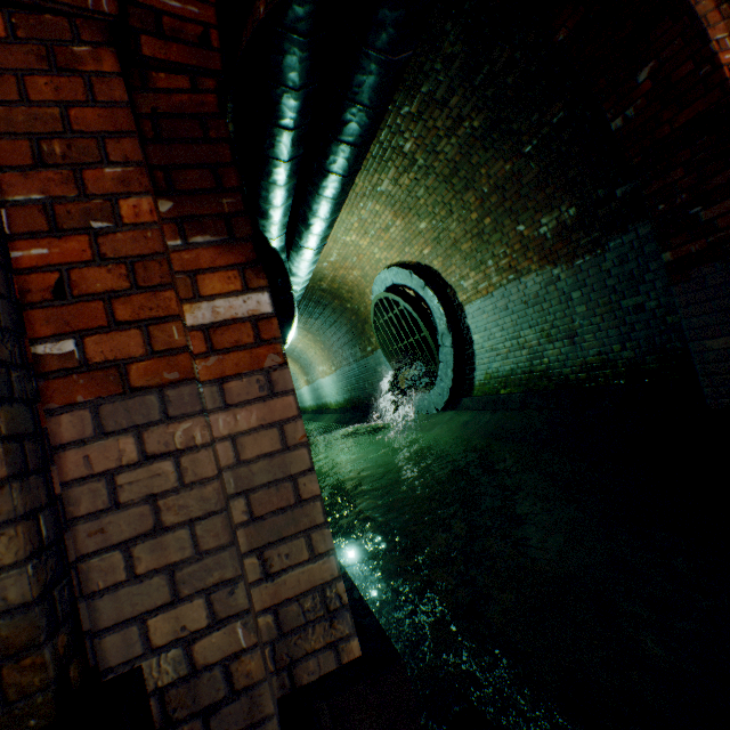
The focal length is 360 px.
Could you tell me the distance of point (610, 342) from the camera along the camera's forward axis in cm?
423

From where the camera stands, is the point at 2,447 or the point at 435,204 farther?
the point at 435,204

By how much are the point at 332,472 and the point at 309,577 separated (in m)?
5.87

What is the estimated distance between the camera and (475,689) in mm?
1487

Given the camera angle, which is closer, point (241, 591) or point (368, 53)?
point (241, 591)

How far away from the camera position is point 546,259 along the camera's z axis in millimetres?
4742

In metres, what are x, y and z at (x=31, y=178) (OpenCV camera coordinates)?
(-0.90, -0.50, 0.98)

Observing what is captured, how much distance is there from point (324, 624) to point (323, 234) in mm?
5371

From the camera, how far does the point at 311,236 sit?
18.9 ft

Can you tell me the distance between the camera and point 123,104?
1.08 m

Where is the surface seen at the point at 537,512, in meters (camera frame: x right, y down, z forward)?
(1.50, 1.28, 3.17)

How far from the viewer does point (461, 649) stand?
172 centimetres

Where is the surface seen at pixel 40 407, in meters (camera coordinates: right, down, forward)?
(-0.89, 0.12, 1.00)

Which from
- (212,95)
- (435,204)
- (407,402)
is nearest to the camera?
(212,95)

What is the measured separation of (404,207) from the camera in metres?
6.35

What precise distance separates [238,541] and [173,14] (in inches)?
71.3

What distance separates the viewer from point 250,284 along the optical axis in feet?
4.19

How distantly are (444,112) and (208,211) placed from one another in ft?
14.6

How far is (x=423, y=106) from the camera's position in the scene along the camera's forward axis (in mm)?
4531

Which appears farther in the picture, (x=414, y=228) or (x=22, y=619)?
(x=414, y=228)

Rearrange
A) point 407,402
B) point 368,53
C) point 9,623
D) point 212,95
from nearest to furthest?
point 9,623, point 212,95, point 368,53, point 407,402

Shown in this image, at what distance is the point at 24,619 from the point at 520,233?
18.4ft

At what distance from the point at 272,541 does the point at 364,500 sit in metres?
3.79
